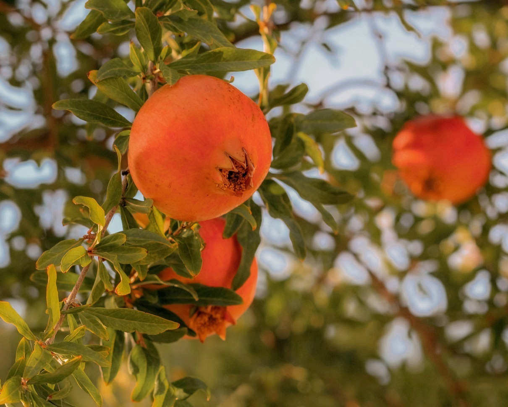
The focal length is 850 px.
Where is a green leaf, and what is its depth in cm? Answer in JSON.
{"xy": [224, 60], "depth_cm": 51.9}
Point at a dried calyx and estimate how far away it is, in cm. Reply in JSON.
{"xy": [237, 175], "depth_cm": 48.5}
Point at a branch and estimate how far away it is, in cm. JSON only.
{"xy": [86, 268], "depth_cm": 48.8}
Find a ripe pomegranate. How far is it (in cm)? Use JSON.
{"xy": [198, 148], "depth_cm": 48.0}
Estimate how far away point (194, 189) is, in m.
0.48
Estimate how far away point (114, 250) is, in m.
0.48
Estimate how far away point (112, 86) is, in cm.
51.4
